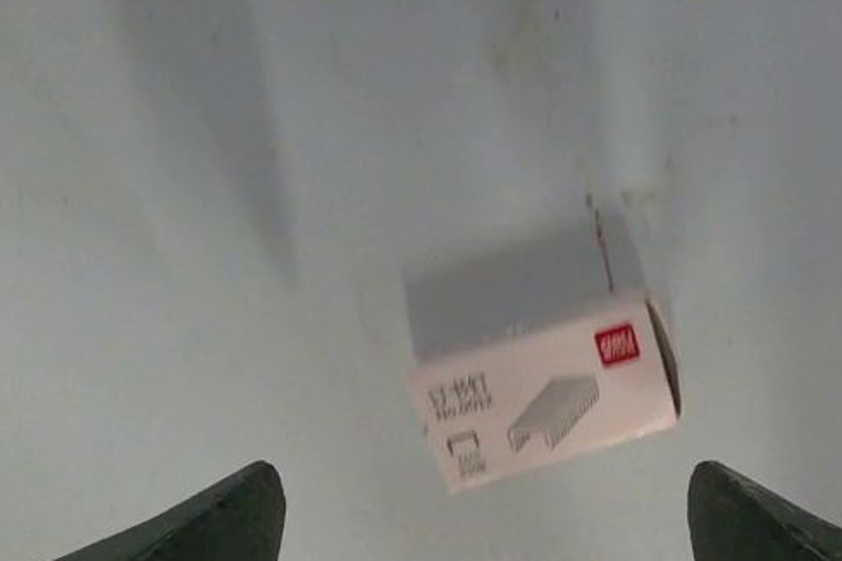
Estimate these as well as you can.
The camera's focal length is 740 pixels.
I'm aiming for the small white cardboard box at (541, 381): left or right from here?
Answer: right
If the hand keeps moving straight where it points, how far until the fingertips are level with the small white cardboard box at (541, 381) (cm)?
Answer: 2.6
